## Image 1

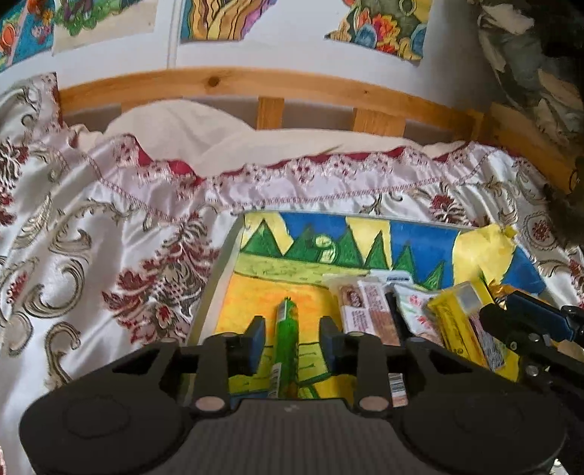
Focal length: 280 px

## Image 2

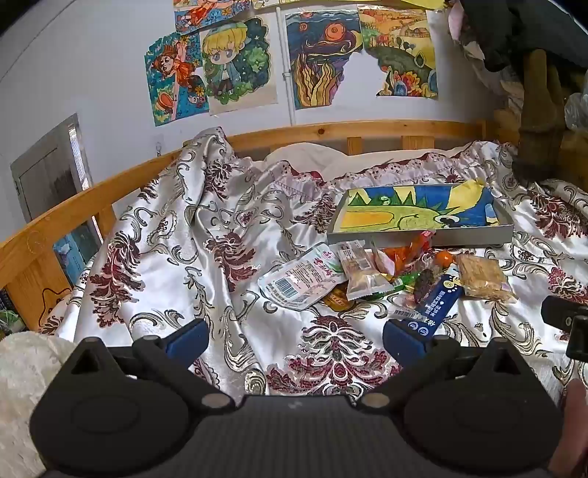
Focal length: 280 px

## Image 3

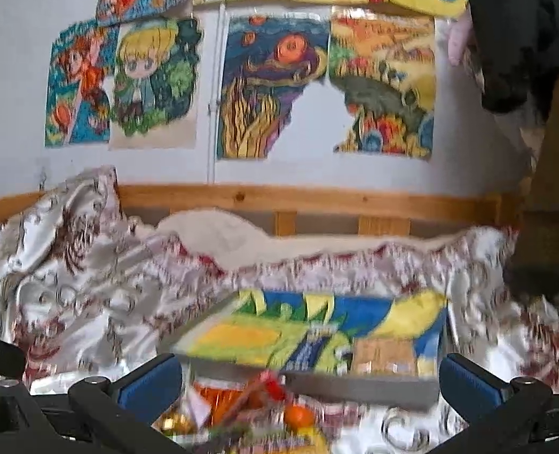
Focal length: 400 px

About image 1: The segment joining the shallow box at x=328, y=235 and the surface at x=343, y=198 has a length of 4.7 in.
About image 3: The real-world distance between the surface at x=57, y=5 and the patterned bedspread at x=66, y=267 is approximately 35.9 in.
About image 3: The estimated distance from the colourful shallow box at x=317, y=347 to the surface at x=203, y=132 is 26.2 in.
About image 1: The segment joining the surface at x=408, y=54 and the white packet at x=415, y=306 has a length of 23.0 in.
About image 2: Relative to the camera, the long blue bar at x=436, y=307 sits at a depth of 12.4 in.
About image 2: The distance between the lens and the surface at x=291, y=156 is 32.6 in.
